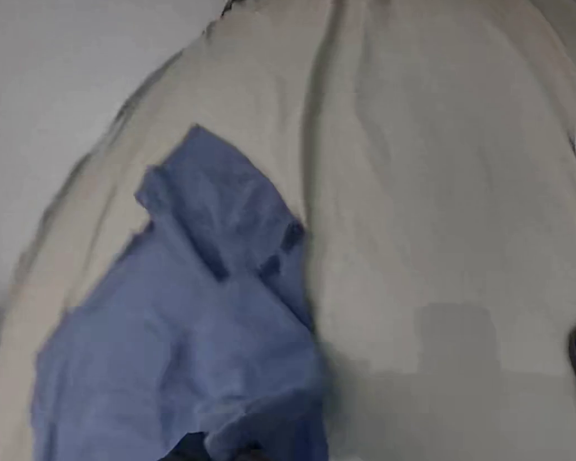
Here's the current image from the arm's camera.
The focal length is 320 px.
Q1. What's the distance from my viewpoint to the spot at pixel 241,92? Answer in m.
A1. About 0.527 m

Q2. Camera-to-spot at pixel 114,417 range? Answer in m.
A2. About 0.289 m

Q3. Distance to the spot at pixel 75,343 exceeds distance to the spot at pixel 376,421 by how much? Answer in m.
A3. About 0.248 m

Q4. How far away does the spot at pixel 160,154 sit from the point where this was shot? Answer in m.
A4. About 0.596 m

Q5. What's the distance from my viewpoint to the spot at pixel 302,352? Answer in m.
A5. About 0.224 m

